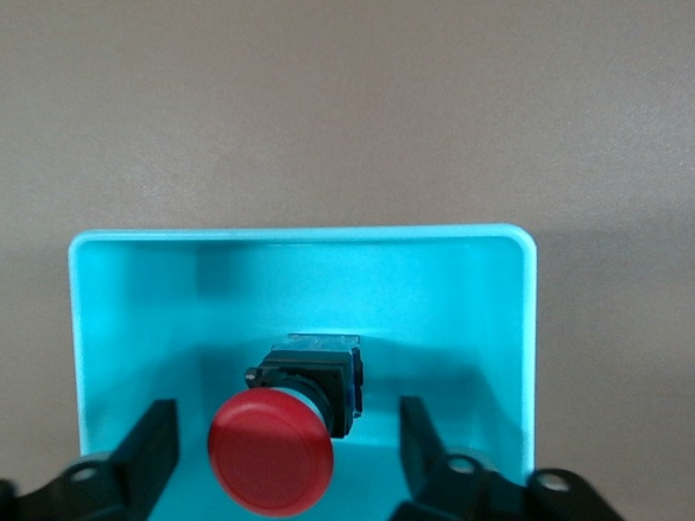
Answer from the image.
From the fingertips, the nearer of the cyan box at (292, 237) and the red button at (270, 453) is the red button.
